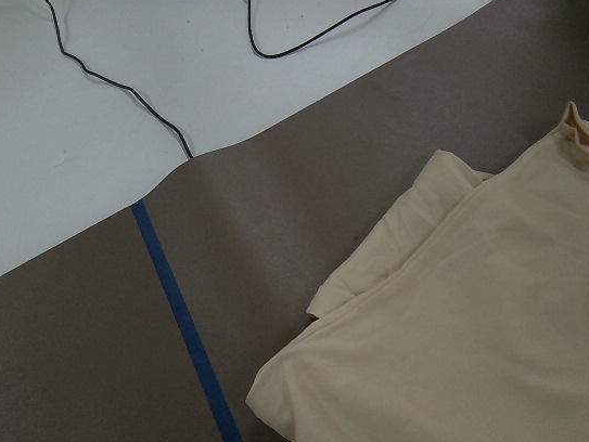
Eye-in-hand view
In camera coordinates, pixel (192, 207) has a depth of 14.1 inches.
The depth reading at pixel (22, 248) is 20.0 inches.
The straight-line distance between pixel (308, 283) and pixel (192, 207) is 4.1 inches.
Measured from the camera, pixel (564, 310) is 10.7 inches away.
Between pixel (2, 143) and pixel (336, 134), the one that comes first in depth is pixel (336, 134).
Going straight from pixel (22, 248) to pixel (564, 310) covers 19.1 inches.
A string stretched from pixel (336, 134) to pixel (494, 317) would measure 6.4 inches.
